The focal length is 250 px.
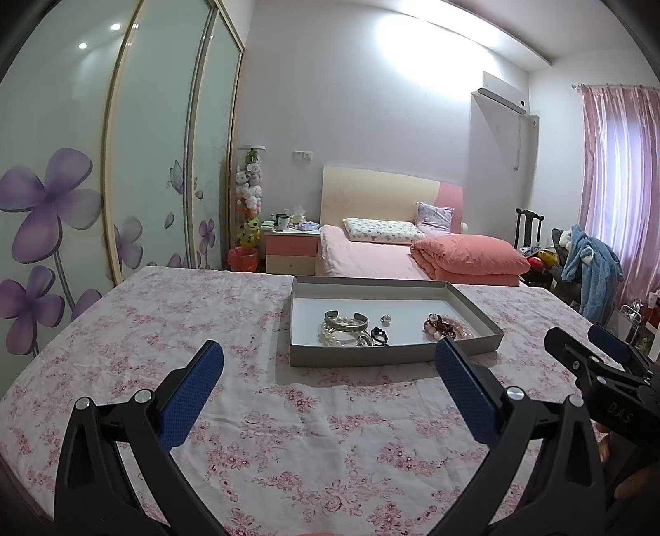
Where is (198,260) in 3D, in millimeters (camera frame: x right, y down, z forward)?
(-919, -50, 1623)

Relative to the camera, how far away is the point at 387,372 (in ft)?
0.96

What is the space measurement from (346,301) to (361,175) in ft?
6.62

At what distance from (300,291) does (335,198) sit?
6.362 feet

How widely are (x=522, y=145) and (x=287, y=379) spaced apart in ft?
11.87

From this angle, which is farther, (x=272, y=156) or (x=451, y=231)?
(x=451, y=231)

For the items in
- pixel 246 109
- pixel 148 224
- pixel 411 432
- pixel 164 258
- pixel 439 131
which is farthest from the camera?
pixel 439 131

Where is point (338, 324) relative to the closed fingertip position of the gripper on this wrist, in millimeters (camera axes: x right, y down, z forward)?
(15, 52, 253)

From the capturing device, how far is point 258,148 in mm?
1979

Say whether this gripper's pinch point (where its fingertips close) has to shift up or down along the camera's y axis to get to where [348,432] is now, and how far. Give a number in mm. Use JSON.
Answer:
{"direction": "down", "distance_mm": 124}

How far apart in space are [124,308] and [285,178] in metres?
2.11

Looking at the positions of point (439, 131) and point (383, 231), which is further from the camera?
point (439, 131)

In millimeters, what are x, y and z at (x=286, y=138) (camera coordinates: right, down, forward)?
(-390, -1197, 2116)

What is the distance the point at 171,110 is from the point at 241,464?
5.006 feet

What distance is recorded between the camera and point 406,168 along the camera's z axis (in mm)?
2298

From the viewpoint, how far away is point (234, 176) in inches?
82.11

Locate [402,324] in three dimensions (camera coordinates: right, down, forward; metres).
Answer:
(0.122, 0.094, 0.403)

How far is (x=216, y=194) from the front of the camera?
6.237 ft

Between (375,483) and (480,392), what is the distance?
0.559 feet

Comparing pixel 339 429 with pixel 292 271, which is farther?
pixel 292 271

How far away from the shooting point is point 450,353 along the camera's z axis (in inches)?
3.45

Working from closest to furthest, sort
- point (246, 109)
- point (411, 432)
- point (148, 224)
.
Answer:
point (411, 432) → point (148, 224) → point (246, 109)

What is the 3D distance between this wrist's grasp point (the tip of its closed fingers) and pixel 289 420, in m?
0.15

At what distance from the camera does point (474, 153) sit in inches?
89.72

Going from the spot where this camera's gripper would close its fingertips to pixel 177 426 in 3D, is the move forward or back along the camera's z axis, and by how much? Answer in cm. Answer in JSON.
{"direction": "back", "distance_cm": 7.2}

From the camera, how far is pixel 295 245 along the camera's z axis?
2.11 metres

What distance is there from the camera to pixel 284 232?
2.07 metres
